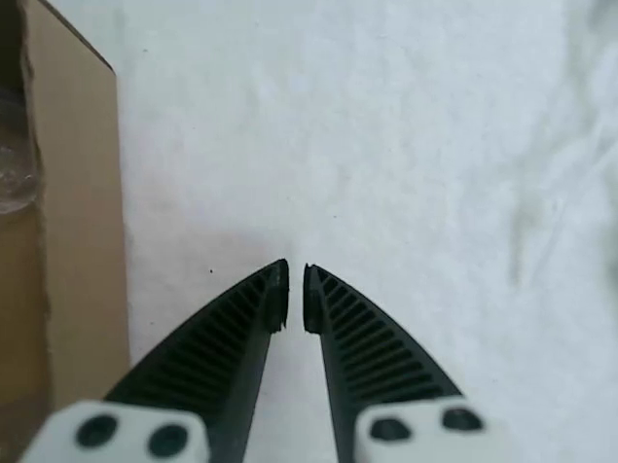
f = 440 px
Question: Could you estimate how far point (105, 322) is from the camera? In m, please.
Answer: 0.133 metres.

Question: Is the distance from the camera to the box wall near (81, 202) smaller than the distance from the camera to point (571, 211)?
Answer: Yes.

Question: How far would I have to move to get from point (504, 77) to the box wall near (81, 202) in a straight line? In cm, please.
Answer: 14.9 centimetres.

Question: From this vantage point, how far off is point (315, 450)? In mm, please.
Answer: 152 millimetres.

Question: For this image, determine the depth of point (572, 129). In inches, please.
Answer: 6.3 inches.

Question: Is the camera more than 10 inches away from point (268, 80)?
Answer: No.

